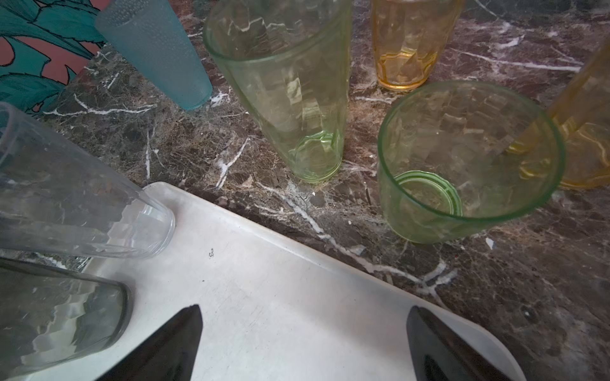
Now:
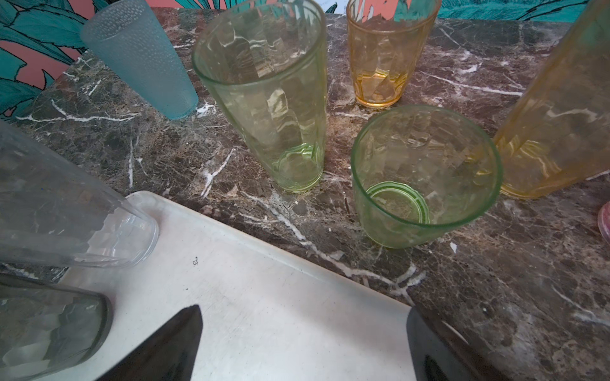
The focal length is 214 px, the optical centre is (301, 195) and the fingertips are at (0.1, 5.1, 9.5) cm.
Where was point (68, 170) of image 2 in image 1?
[88, 163]
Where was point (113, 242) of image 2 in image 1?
[132, 233]
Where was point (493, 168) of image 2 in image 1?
[551, 150]
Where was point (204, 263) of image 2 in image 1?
[220, 255]
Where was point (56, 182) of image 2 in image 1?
[78, 175]
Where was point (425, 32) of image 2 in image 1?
[460, 2]
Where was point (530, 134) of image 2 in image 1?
[591, 115]
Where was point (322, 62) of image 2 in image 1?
[346, 34]
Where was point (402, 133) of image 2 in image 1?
[434, 115]
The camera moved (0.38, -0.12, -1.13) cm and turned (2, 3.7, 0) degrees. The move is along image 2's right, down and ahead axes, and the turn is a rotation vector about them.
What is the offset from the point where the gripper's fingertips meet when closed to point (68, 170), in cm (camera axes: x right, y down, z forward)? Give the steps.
In image 1: (88, 163)
Lens distortion: small
Without the rotation = (88, 163) rotated by (-2, -3.7, 0) degrees = (60, 169)
Disparity in x = 60 − 68 = -8 px, too small to triangulate
Depth ≈ 16.4 cm
Right of the camera = (x − centre x) × depth / focal length = (68 − 301) × 16.4 / 214 = -17.9 cm
Down from the camera = (y − centre y) × depth / focal length = (170 − 195) × 16.4 / 214 = -1.9 cm
From the fingertips = (right, down, depth) − fingertips = (-17.9, -1.9, 16.4) − (0.1, 5.1, 9.5) = (-18.0, -7.0, 6.9) cm
If I closed now, would that point be between the fingertips? no
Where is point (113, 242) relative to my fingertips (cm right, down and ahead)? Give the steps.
In image 1: (132, 233)
Lens distortion: small
Without the rotation = (132, 233) rotated by (-2, -3.7, 0) degrees = (107, 243)
Disparity in x = 107 − 113 = -6 px, too small to triangulate
Depth ≈ 19.7 cm
Right of the camera ≈ -17.4 cm
Down from the camera ≈ 4.0 cm
From the fingertips = (right, down, depth) − fingertips = (-17.4, 4.0, 19.7) − (0.1, 5.1, 9.5) = (-17.5, -1.1, 10.2) cm
If I closed now, would that point be between the fingertips? no
